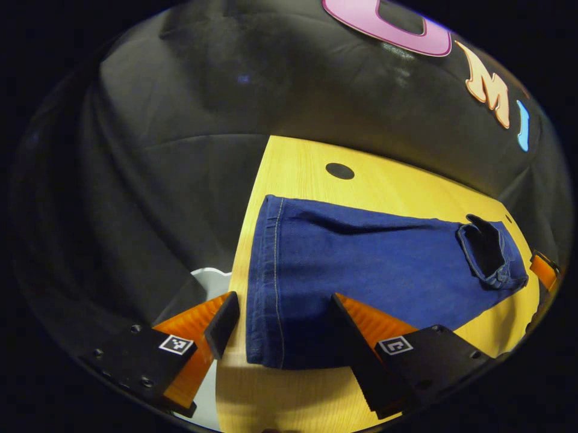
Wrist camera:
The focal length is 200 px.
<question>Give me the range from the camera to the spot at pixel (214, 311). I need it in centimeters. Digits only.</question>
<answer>10</answer>
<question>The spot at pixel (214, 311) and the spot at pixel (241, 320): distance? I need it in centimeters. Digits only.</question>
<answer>3</answer>
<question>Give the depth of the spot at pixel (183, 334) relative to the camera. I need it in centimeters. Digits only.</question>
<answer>7</answer>
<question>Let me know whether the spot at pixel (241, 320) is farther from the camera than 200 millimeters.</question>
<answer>no</answer>
